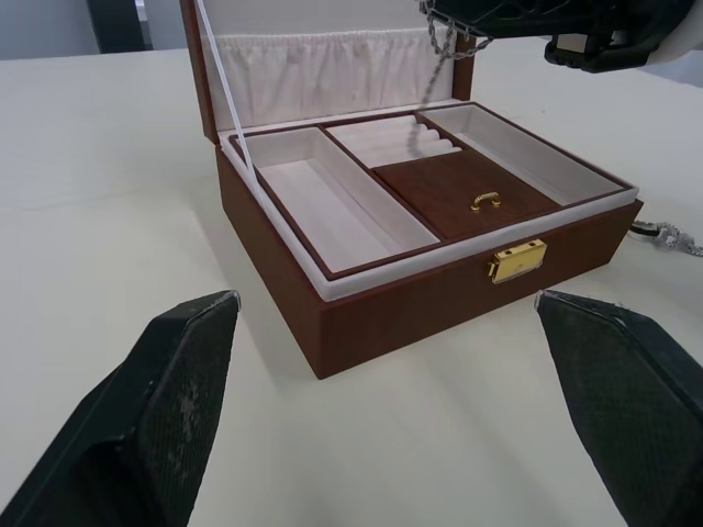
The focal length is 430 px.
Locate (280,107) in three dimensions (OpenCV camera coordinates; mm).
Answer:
(-53, -116, 323)

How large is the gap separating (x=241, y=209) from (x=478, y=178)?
149 mm

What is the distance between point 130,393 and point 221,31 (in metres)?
0.280

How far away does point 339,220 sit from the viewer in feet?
0.871

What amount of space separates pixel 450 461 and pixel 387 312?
7.1 cm

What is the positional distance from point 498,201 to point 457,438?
12.8cm

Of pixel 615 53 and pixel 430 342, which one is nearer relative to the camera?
pixel 615 53

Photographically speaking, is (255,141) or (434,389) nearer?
(434,389)

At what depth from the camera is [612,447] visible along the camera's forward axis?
0.245 ft

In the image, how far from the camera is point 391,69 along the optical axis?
35.2cm

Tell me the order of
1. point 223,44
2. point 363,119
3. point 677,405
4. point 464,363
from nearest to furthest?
point 677,405 < point 464,363 < point 223,44 < point 363,119

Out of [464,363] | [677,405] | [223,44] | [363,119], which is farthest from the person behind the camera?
[363,119]

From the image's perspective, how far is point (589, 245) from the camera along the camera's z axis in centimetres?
27.1

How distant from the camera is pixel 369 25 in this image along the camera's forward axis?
0.327m

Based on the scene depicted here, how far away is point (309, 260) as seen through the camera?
19.7cm

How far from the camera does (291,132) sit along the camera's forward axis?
303 mm

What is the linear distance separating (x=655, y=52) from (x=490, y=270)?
11.9cm

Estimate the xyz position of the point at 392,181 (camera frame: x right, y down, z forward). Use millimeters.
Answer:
(24, -47, 255)

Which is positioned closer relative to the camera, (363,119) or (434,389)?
(434,389)

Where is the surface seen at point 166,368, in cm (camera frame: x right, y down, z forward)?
(-2.8, 1.6, 6.5)

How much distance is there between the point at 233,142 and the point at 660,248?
1.052ft

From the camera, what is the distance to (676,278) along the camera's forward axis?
29.6 centimetres

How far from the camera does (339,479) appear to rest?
0.583ft
